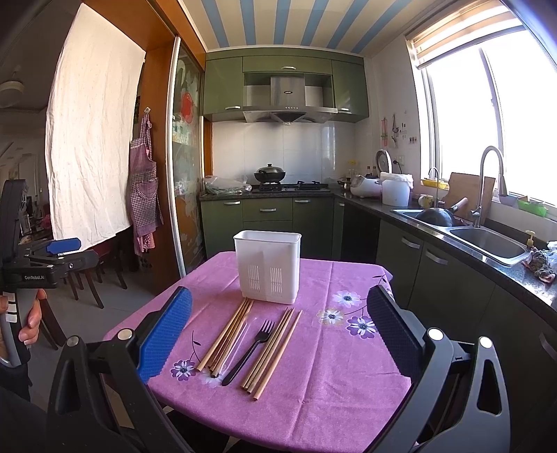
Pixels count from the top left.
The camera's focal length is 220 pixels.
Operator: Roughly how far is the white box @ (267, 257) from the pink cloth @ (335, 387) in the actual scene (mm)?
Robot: 293mm.
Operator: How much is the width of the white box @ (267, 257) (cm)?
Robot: 14.0cm.
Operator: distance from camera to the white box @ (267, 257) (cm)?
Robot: 45.6cm.
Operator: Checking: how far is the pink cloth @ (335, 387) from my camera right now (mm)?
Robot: 255mm.
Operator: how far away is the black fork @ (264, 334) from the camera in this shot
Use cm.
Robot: 38.5cm.
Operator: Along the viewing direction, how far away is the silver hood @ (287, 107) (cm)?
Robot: 182.9cm.
